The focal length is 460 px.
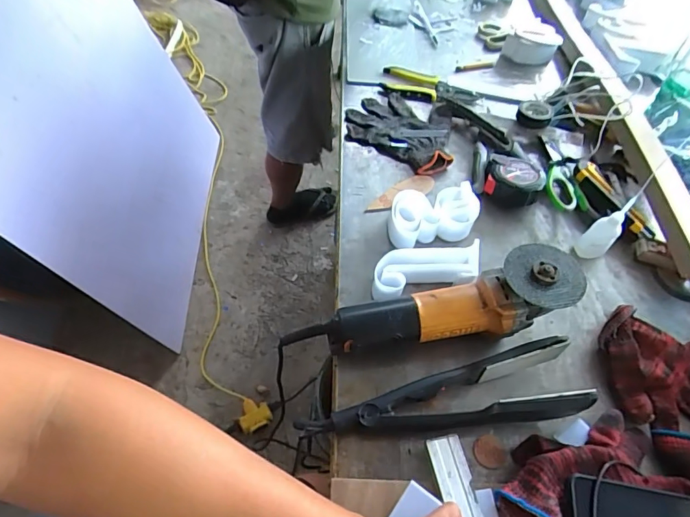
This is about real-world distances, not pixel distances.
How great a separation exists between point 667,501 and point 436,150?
1.705ft

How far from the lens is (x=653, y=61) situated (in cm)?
89.2

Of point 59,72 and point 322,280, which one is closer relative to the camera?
point 59,72

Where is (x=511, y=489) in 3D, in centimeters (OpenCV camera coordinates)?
(15.9, 22.0, 44.1)

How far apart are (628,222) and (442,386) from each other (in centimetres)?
39.4

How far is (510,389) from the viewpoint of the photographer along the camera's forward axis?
53.8cm

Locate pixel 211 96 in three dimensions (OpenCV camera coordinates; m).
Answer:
(-0.525, -0.639, 1.820)

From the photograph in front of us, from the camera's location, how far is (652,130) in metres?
0.78

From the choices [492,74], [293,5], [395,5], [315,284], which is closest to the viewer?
[293,5]

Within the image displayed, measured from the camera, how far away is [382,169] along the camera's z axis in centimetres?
72.5

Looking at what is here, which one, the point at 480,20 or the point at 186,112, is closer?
the point at 480,20

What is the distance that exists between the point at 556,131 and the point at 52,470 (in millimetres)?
807

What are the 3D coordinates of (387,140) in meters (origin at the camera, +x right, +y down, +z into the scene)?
(0.069, -0.192, 0.753)

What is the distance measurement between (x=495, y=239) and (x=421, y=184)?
13.7cm

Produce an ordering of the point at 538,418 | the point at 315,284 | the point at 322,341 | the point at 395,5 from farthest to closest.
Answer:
the point at 315,284
the point at 322,341
the point at 395,5
the point at 538,418

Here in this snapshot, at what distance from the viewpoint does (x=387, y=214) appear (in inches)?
26.50

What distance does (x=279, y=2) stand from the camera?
0.82 m

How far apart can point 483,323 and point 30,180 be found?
0.88 meters

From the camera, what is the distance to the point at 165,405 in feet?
0.99

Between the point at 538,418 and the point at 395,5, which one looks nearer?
the point at 538,418

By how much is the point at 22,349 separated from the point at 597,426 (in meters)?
0.52

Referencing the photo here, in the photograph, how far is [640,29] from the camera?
3.020 ft

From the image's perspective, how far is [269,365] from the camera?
1283 mm
